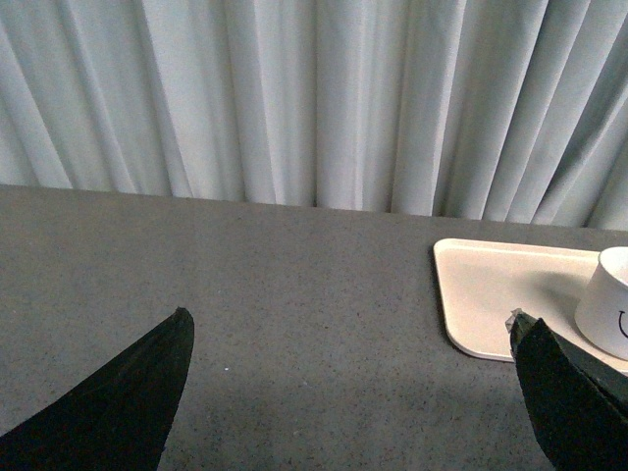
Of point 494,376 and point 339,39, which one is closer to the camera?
point 494,376

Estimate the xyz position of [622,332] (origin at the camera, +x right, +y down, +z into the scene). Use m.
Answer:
(0.296, 0.087, 0.372)

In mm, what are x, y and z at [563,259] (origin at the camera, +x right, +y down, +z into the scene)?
(358, 26, 555)

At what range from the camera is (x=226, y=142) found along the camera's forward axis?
2.198 feet

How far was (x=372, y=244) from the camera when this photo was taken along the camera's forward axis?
590 millimetres

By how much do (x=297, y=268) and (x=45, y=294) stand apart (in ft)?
1.035

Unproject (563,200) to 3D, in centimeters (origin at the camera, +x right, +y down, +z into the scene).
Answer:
(39.8, -6.5, 61.8)

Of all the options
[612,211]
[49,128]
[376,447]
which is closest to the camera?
[376,447]

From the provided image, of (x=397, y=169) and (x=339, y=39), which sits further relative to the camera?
(x=397, y=169)

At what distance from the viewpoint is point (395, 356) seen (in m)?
0.399

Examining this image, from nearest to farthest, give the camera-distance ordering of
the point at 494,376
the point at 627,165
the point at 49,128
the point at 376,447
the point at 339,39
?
the point at 376,447, the point at 494,376, the point at 339,39, the point at 627,165, the point at 49,128

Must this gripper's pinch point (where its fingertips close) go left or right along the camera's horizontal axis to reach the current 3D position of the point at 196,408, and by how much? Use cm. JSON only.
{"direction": "left", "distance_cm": 11.2}

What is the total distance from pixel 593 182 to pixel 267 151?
51.8 cm

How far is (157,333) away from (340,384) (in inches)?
12.22

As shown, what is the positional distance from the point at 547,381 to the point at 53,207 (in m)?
0.796

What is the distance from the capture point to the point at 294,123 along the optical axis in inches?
25.04

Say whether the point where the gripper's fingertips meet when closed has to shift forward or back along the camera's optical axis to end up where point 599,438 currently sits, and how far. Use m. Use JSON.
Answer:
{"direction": "back", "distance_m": 0.030}

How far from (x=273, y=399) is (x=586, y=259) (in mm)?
486

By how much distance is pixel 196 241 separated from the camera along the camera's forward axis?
591 mm

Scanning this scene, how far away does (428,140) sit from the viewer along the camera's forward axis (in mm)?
587

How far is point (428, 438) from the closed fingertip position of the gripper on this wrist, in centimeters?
27.6

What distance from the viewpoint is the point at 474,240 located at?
0.579m

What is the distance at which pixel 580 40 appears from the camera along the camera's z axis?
47.5 centimetres

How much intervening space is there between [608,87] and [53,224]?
84.2cm

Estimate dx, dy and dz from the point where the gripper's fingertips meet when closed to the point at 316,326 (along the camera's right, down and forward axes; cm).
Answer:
(-0.6, 7.3, 33.5)

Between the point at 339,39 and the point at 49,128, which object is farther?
the point at 49,128

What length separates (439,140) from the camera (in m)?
0.589
